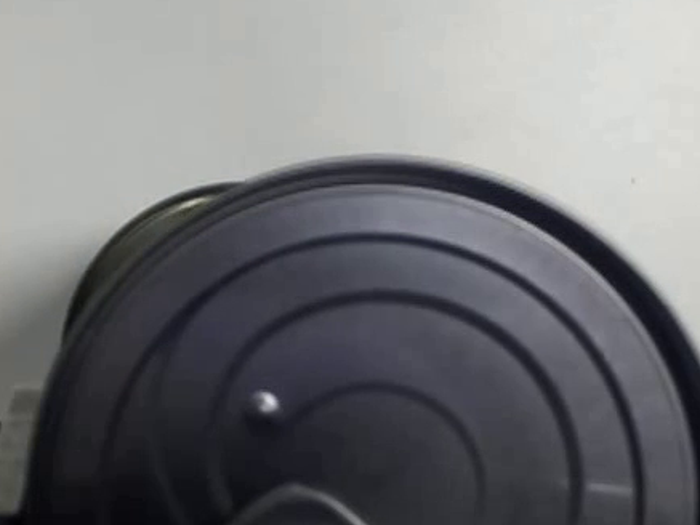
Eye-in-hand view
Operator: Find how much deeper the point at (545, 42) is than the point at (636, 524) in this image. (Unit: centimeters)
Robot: ~20.3 centimeters.
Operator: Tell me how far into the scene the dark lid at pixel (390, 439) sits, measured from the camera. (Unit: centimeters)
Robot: ~13.7 centimeters.
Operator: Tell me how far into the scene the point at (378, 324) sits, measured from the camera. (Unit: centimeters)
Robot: ~13.8 centimeters.
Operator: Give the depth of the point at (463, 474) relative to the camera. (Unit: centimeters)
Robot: ~13.8 centimeters.
